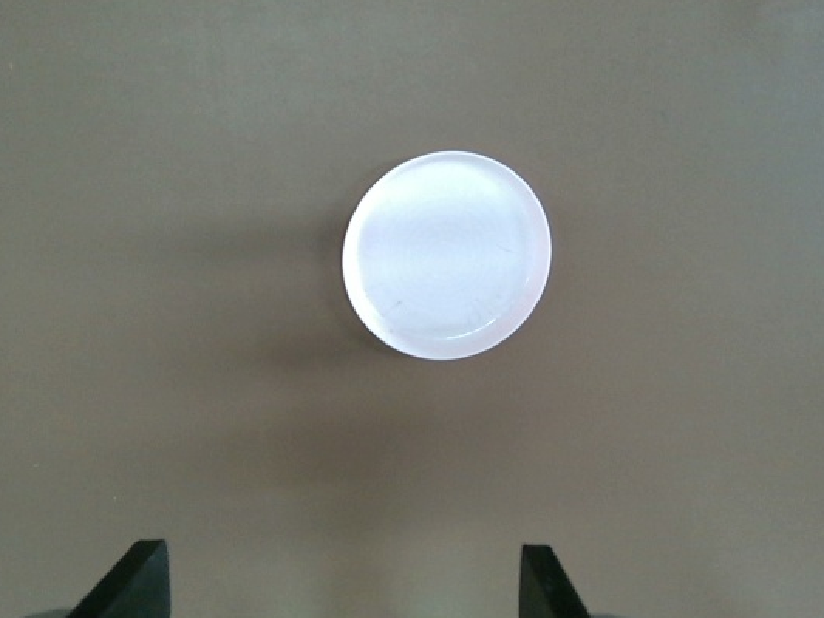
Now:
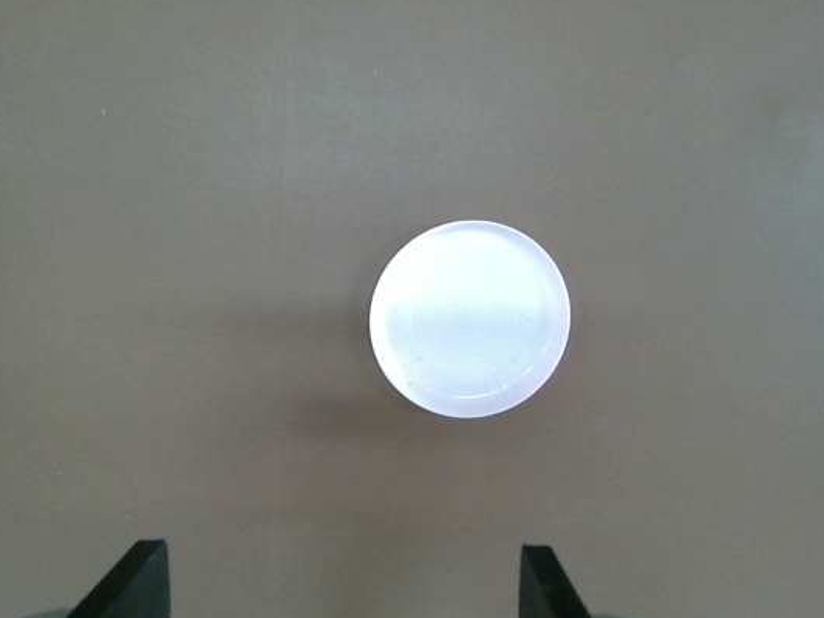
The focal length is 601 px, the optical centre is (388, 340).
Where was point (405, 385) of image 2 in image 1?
[386, 332]
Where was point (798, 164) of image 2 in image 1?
[776, 57]
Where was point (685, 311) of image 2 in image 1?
[665, 225]
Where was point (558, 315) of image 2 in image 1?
[539, 244]
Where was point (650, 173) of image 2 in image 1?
[623, 81]
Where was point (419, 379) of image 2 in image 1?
[400, 324]
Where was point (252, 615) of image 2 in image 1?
[258, 574]
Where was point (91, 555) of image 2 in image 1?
[84, 539]
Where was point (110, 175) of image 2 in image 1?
[33, 138]
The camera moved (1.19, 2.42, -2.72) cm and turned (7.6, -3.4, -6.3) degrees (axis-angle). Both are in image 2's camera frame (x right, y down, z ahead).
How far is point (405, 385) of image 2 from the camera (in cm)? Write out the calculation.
In image 1: (386, 332)
Lens distortion: small
Without the rotation = (386, 332) rotated by (-7.6, 3.4, 6.3) degrees = (418, 414)
Disparity in y = 414 - 385 = 29 px
Pixels from centre = 414 - 340 = 74 px
Depth = (focal length · move down - pixels from centre · move ahead) / disparity = (601 · 2.42 - 74 · (-2.72)) / 29 = (1454.42 - (-201.28)) / 29 = 1655.7 / 29 = 57.1 cm
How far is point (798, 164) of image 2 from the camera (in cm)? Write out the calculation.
In image 1: (776, 57)
Lens distortion: small
Without the rotation = (776, 57) rotated by (-7.6, 3.4, 6.3) degrees = (833, 184)
Disparity in x = 833 - 798 = 35 px
Pixels from centre = 833 - 388 = 445 px
Depth = (focal length · move right - pixels from centre · move ahead) / disparity = (601 · 1.19 - 445 · (-2.72)) / 35 = (715.19 - (-1210.4)) / 35 = 1925.59 / 35 = 55.0 cm
